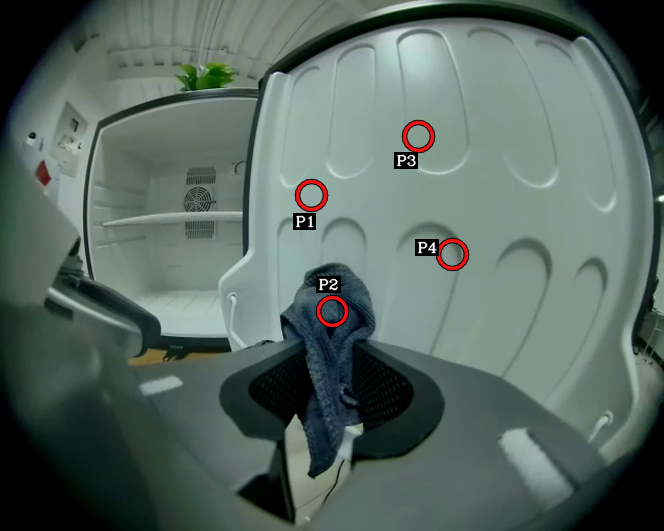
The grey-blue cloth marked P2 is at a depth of 0.096 m.
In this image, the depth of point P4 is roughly 0.079 m.
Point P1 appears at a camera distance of 0.128 m.
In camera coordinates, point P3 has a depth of 0.077 m.
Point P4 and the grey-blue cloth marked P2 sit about 0.081 m from each other.
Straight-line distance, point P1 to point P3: 0.092 m.
